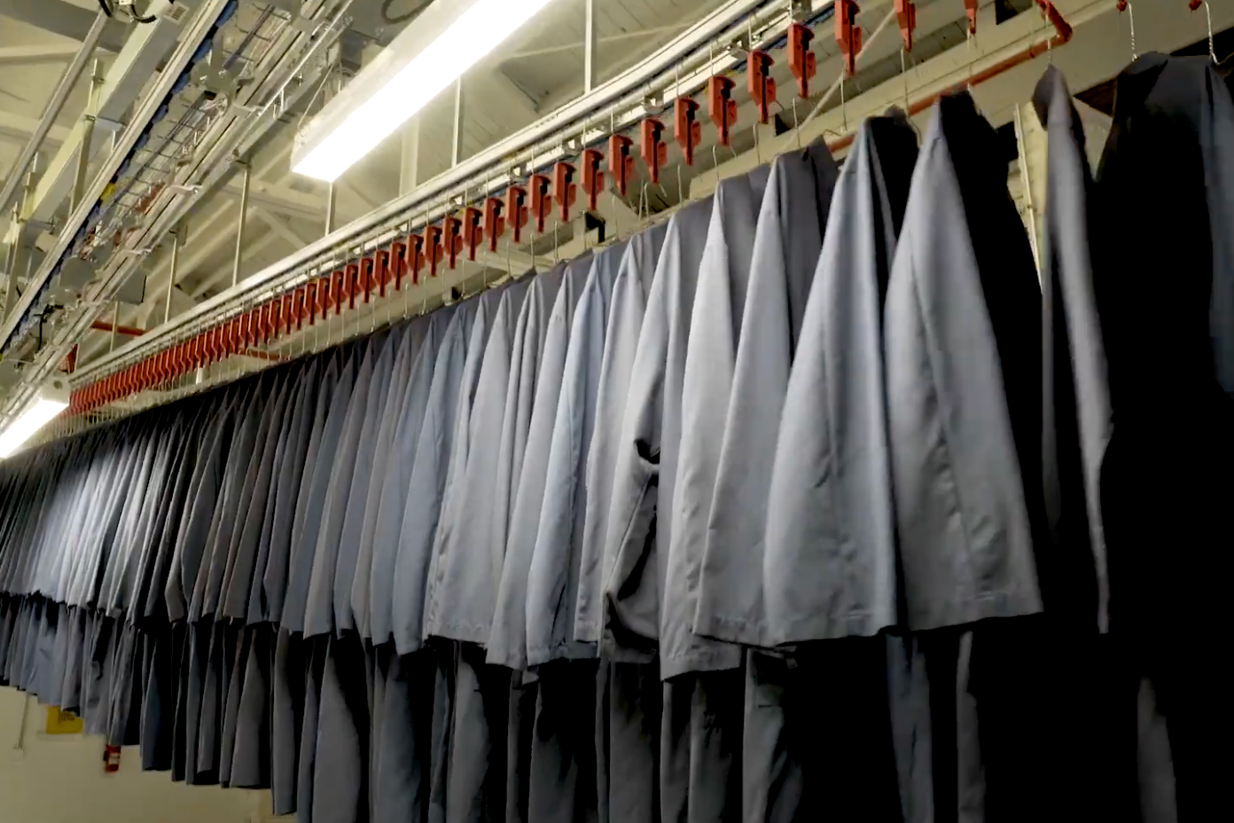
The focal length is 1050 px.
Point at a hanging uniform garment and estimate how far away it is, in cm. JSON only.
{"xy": [832, 512], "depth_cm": 121.4}
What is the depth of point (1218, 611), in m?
1.037
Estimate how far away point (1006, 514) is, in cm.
112.4
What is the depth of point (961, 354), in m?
1.203
